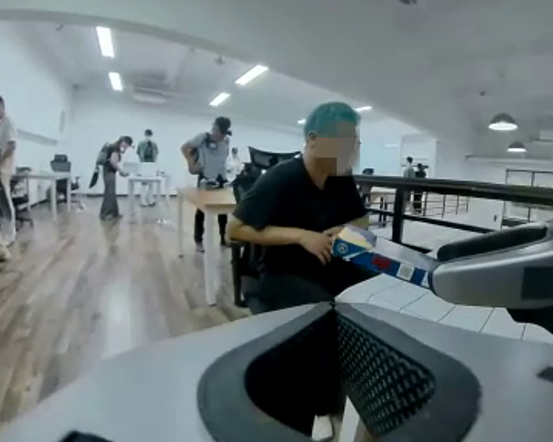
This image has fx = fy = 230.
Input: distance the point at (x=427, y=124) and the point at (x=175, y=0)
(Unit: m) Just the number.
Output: 4.55
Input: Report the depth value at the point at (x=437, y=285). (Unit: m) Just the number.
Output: 0.13
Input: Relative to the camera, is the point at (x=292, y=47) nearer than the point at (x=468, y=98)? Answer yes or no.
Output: yes
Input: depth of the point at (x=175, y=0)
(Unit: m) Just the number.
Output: 1.50
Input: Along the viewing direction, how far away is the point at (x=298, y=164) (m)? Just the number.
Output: 0.87
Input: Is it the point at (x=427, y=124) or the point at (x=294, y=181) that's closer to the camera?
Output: point at (x=294, y=181)
